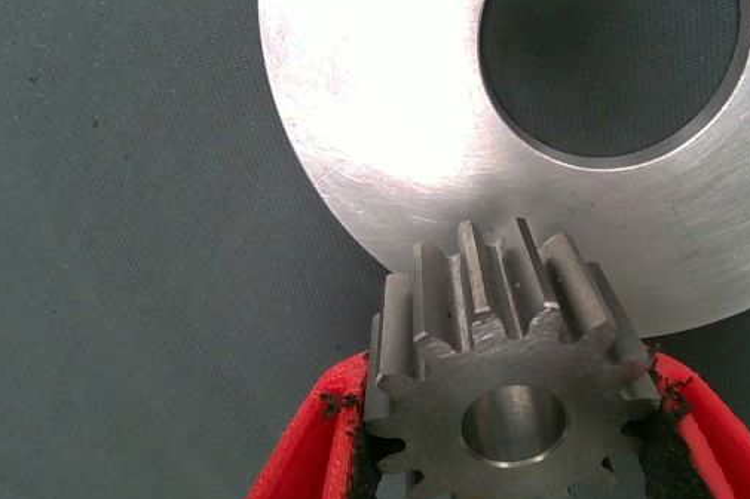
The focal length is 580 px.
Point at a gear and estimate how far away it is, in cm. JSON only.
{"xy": [510, 360], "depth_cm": 7.6}
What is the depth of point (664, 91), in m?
0.116
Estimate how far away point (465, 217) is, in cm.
12.5
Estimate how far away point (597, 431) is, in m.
0.082
